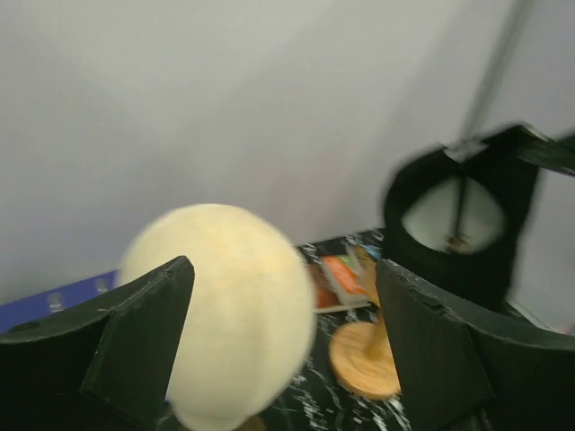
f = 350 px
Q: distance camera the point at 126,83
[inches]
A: 21.3
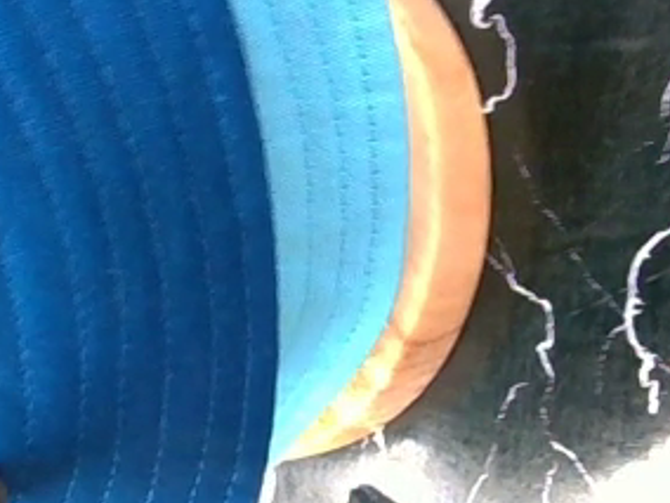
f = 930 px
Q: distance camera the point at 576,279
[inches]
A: 8.8
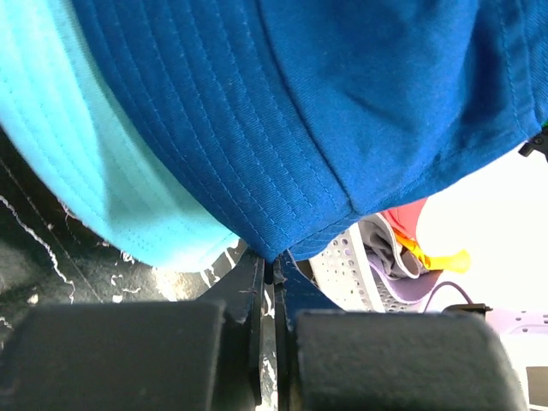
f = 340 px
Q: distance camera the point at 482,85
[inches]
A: 4.9
